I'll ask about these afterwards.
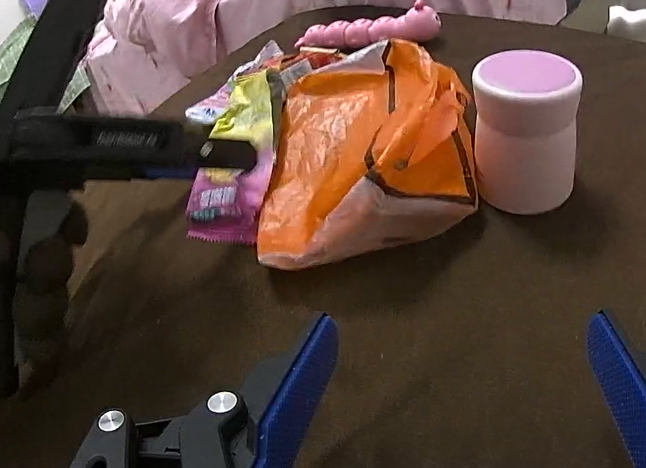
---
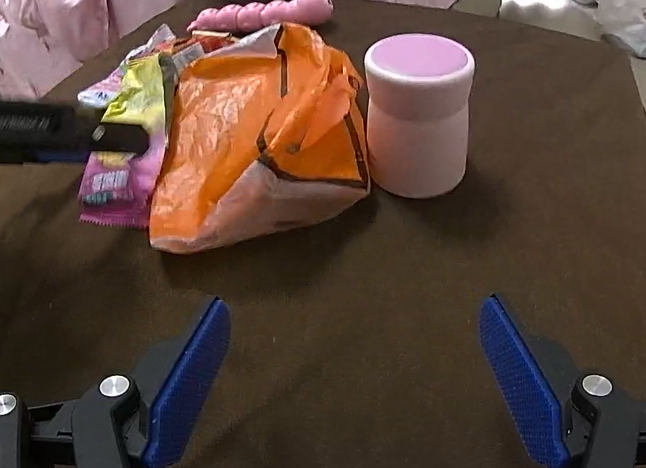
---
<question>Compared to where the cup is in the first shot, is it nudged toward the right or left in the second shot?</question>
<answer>left</answer>
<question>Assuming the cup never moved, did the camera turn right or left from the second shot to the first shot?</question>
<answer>left</answer>
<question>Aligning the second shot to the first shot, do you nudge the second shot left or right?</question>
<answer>right</answer>
